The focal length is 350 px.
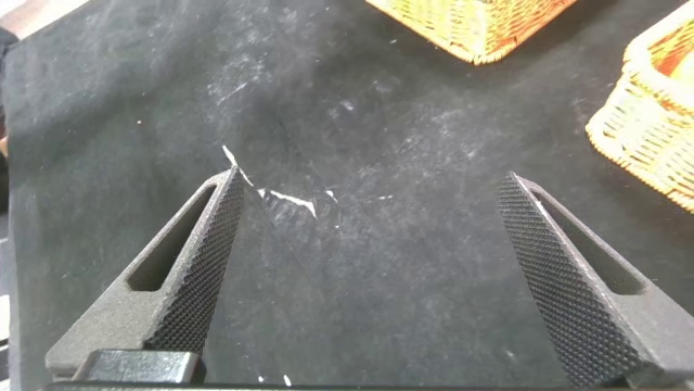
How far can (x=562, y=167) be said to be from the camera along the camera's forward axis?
0.813 feet

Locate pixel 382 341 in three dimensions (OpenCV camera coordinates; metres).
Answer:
(0.024, 0.090, 0.223)

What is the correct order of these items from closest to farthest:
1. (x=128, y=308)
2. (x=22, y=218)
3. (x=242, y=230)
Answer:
(x=128, y=308), (x=242, y=230), (x=22, y=218)

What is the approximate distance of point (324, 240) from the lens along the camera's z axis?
26.7 cm

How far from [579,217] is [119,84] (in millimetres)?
501

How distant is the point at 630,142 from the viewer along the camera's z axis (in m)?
0.224

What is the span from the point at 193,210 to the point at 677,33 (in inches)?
11.18

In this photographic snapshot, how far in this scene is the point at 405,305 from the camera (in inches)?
9.08

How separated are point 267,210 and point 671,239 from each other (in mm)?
274

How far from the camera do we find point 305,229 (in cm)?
27.5

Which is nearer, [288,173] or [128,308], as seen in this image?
[128,308]

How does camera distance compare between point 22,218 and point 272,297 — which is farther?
point 22,218

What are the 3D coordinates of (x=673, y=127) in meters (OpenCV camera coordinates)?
(0.184, -0.040, 0.195)

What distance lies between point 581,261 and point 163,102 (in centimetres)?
42.5

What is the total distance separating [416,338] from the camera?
219mm

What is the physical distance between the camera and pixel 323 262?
0.850ft

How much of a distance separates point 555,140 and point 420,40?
0.164m

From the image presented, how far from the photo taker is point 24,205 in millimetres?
369

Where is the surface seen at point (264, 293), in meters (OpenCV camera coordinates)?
(-0.059, 0.069, 0.259)

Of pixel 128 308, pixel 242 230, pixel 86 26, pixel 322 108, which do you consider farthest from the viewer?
pixel 86 26

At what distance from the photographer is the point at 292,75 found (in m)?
0.365

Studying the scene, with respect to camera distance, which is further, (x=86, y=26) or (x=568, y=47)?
(x=86, y=26)

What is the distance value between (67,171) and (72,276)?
13.4cm
